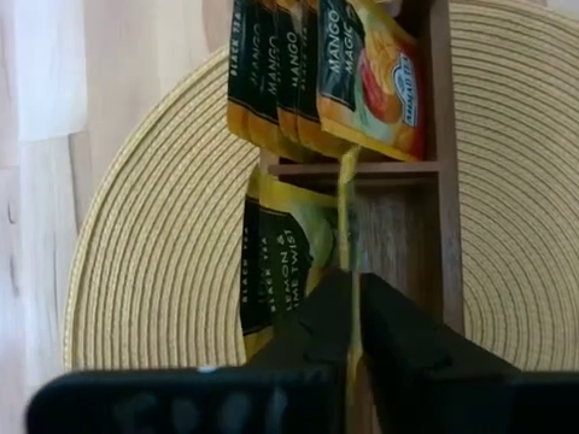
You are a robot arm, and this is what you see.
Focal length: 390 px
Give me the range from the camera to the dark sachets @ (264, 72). 13.9 centimeters from the camera.
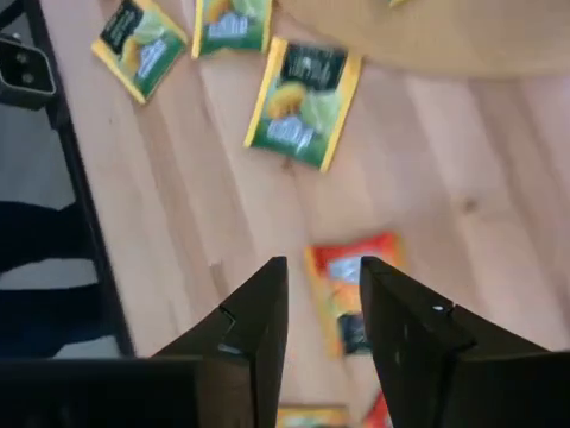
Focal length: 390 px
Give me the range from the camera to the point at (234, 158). 28.3 centimeters from the camera.
